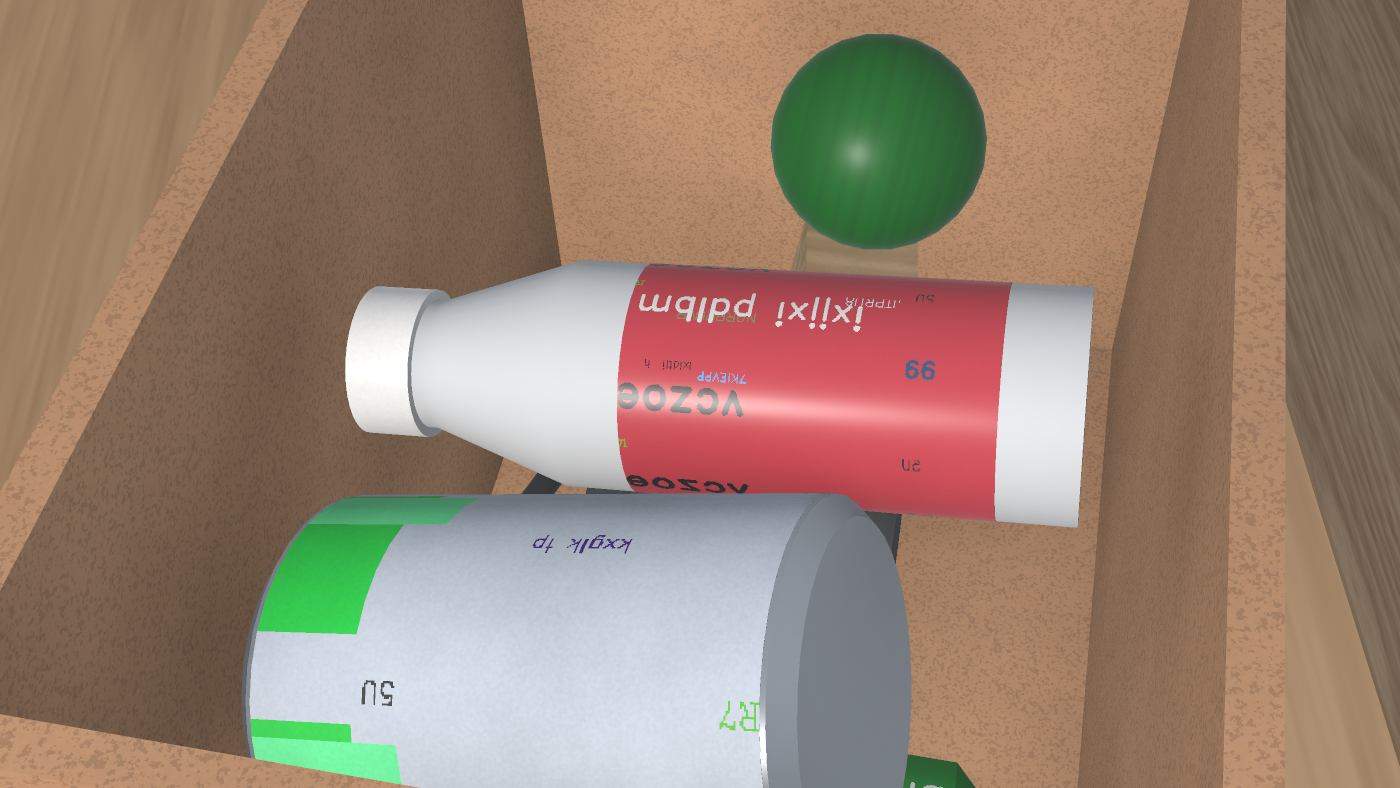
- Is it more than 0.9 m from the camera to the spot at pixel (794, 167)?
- Nope.
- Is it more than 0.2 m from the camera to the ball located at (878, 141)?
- Yep.
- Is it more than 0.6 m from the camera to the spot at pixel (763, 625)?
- Nope.
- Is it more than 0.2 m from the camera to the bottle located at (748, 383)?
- Yep.
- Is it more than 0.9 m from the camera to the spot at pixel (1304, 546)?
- Nope.
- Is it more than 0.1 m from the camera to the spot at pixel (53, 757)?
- Yep.
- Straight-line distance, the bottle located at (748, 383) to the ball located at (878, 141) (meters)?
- About 0.138 m.
